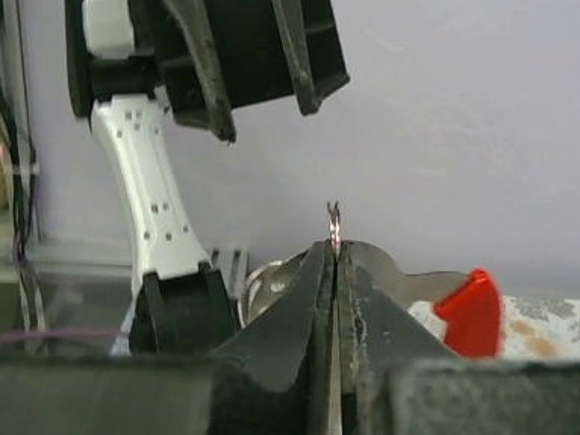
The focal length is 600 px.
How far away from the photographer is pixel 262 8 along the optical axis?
0.235 m

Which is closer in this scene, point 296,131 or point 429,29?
point 429,29

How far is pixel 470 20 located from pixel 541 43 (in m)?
0.099

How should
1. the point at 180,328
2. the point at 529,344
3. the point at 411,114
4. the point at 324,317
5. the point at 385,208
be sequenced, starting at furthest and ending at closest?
1. the point at 385,208
2. the point at 411,114
3. the point at 529,344
4. the point at 180,328
5. the point at 324,317

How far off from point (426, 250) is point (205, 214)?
0.319 metres

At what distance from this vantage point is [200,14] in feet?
0.631

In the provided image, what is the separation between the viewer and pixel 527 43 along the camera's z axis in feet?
2.360

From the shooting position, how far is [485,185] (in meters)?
0.807

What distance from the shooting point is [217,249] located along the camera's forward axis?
0.855m

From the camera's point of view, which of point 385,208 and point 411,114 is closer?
point 411,114

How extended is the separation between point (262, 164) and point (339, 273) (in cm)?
68.4

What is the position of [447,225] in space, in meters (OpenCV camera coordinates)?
(0.226, 0.011, 0.835)

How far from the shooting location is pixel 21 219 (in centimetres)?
80.2

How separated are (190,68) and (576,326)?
0.691 m

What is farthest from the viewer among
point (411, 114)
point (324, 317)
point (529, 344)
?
point (411, 114)

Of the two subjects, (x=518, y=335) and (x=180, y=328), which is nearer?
(x=180, y=328)

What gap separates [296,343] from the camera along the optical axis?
0.085 metres

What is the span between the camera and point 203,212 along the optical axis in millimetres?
832

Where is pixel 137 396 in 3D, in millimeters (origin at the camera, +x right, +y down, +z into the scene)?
(-8, 10, 35)

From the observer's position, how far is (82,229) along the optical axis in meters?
0.837

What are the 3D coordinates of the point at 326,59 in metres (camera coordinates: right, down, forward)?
(0.015, -0.064, 0.236)

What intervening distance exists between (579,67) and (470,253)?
300 mm

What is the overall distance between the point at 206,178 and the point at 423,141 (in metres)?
0.294
